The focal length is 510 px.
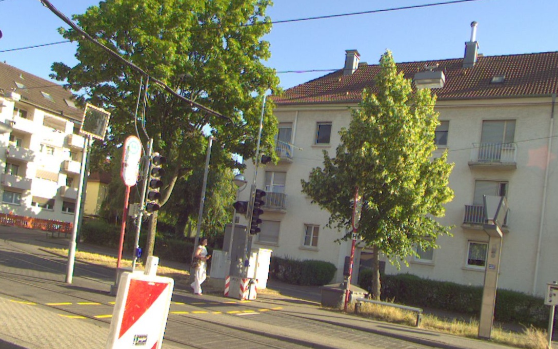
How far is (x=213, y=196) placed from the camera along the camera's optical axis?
140ft

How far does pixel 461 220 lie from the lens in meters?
25.3

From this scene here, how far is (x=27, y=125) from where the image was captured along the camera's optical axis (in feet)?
166

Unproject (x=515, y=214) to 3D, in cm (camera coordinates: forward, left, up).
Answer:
(2420, -1113, -183)

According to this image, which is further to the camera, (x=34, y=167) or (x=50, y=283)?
(x=34, y=167)

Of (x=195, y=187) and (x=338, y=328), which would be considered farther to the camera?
(x=195, y=187)

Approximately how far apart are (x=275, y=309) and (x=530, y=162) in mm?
16467

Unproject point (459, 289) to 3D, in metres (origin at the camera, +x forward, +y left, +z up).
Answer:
(20.77, -7.44, -4.58)

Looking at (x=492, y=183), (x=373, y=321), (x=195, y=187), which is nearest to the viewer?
(x=373, y=321)

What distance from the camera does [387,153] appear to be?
14301mm

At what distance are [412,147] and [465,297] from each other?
33.1 feet

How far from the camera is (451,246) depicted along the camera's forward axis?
25317 millimetres

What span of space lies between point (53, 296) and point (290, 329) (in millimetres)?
4975

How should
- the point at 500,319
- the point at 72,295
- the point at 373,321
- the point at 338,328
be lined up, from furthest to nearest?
the point at 500,319 > the point at 373,321 > the point at 338,328 > the point at 72,295

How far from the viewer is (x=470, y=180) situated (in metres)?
25.5

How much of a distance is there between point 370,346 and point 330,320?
2.73 meters

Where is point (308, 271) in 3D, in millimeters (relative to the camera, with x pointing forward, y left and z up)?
(24597, -1439, -4570)

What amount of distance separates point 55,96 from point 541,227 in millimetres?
51403

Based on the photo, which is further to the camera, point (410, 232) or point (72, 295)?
point (410, 232)

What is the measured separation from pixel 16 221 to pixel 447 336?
41812 millimetres

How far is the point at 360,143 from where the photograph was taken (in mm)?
15344

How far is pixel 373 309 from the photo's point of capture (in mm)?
14810

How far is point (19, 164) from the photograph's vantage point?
5205 cm
